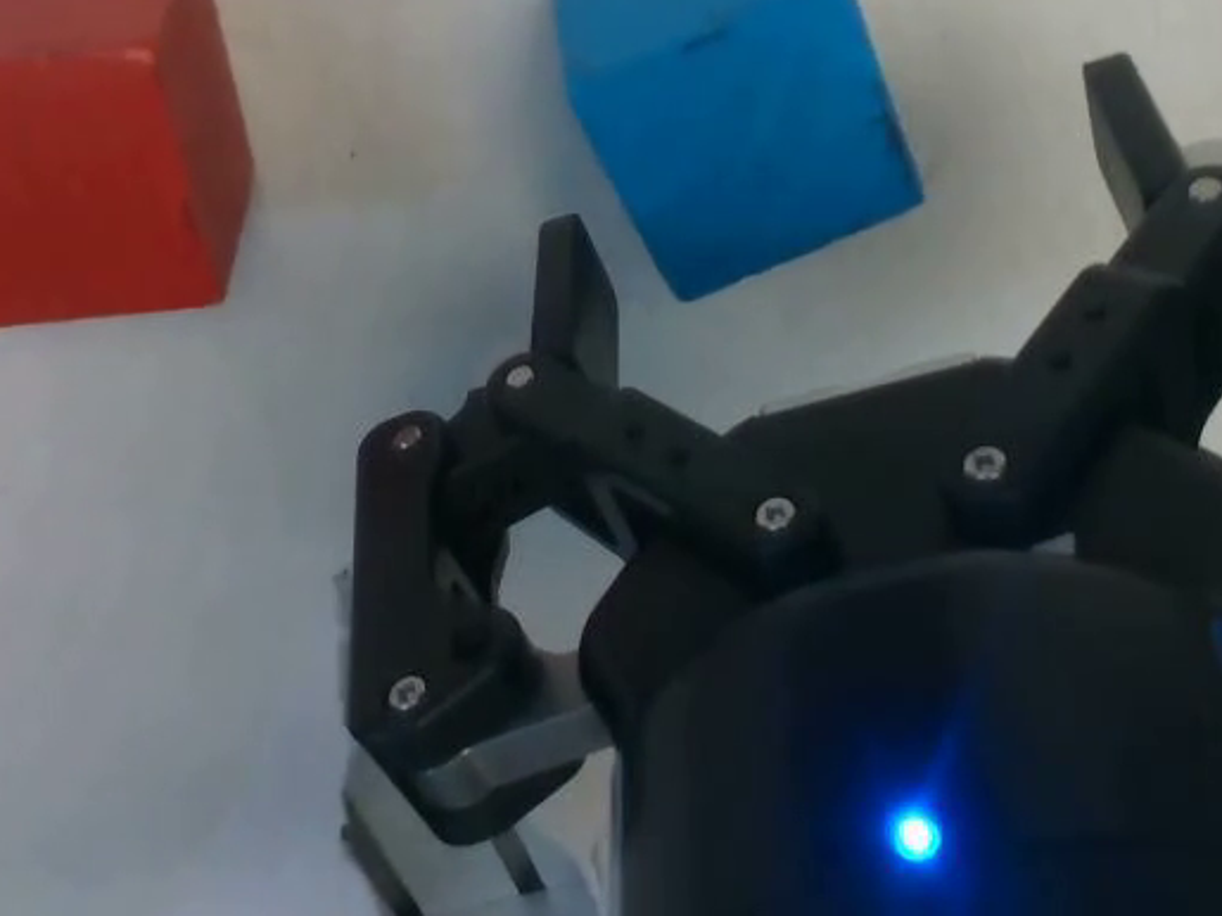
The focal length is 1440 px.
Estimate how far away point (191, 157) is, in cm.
23.8
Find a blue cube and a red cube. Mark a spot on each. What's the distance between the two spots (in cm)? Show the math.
Blue cube: pixel (729, 96), depth ≈ 23.5 cm
Red cube: pixel (74, 155), depth ≈ 23.0 cm
Gap across the image ≈ 10.4 cm
Depth gap = 23.5 - 23.0 = 0.5 cm
Straight-line distance = √(gap across the image² + depth gap²) = √(10.4² + 0.5²) = 10.4 cm
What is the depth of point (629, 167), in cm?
24.1
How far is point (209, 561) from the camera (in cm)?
35.3
